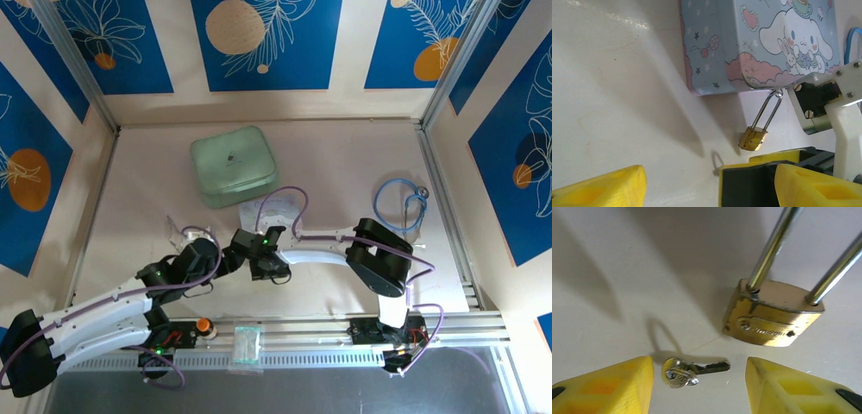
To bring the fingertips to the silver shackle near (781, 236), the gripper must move 0.8 in to the right, 2.4 in up and 0.6 in back.
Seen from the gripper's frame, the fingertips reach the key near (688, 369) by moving 0.2 in to the left, 0.3 in down and 0.2 in forward.
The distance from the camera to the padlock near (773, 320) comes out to 2.8 in.
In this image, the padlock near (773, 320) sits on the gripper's right.
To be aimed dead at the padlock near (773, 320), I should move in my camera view up.
